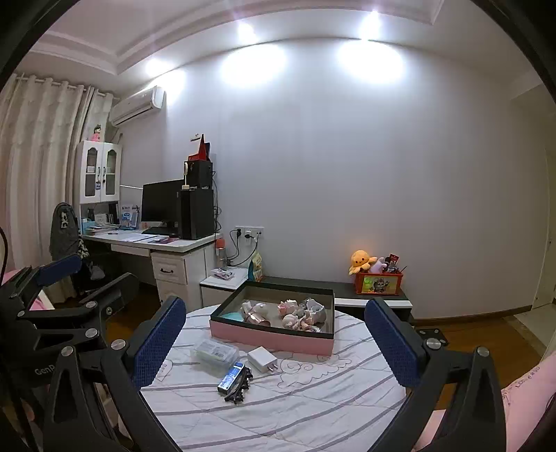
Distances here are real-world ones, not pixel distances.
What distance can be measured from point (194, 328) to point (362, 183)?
4.561 ft

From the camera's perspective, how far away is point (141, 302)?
1.790m

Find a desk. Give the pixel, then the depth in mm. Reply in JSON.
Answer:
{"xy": [168, 248], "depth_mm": 1254}

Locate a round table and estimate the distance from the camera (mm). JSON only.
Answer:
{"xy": [295, 410], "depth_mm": 251}

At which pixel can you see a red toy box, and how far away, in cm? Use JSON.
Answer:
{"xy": [379, 282], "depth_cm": 128.5}

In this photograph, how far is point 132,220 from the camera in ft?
6.309

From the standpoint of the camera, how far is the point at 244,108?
152.0 cm

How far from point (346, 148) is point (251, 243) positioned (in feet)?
3.329

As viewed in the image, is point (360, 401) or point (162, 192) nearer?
point (360, 401)

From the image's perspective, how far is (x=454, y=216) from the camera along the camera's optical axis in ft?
4.069

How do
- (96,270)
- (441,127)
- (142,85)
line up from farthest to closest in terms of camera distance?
1. (142,85)
2. (96,270)
3. (441,127)

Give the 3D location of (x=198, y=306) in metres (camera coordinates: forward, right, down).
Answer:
(1.408, -0.533, 0.481)

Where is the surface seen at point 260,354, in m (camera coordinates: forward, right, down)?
(0.376, -0.025, 0.227)

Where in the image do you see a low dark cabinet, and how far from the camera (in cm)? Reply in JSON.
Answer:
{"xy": [348, 289], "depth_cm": 142.2}

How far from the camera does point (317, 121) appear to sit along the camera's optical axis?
1404 millimetres

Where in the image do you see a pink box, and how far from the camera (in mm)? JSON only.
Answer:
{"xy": [271, 336], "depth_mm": 412}

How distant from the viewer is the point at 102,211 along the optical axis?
189.8 cm

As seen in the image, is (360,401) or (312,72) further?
(312,72)

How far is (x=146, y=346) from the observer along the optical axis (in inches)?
2.66

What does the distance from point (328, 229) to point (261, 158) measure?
728 millimetres

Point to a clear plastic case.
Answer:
[215,352]

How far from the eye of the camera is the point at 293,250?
1606mm

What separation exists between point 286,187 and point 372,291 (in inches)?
37.36
